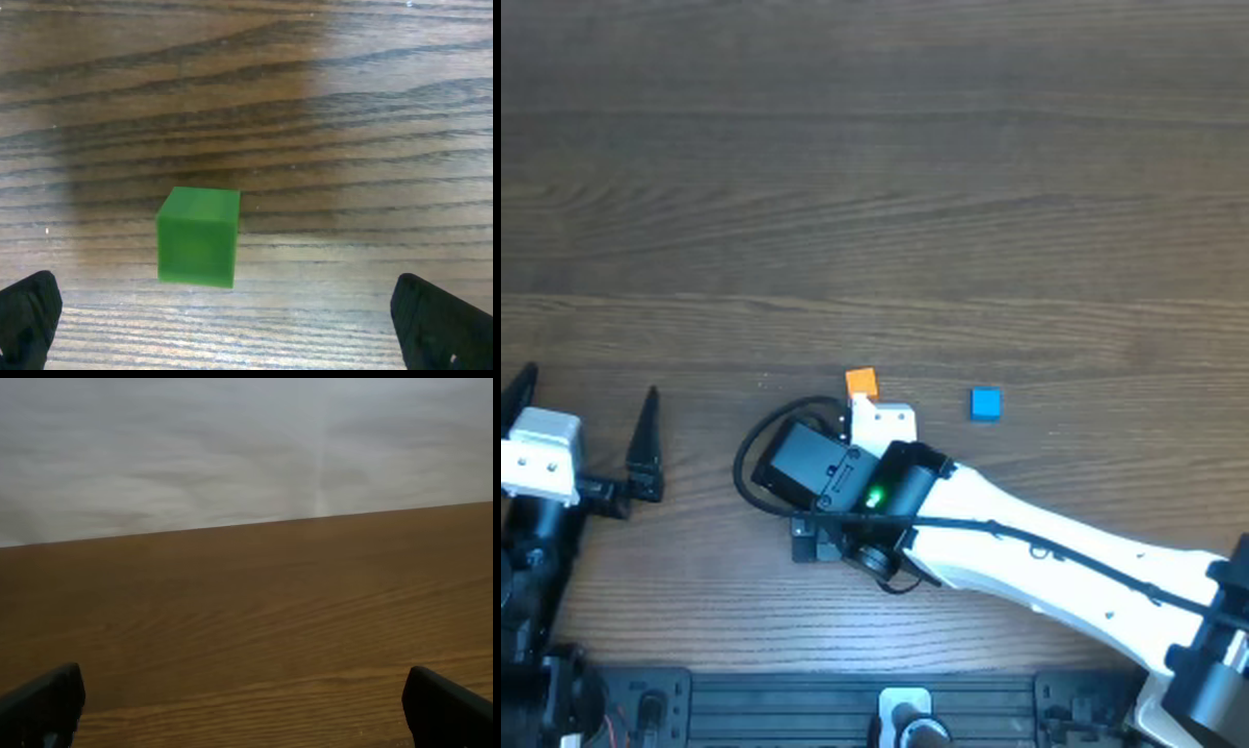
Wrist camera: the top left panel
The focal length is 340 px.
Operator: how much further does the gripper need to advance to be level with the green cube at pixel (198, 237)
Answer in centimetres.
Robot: 1.4 cm
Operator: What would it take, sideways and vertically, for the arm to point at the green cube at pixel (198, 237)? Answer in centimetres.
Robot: 0.9 cm left and 0.9 cm up
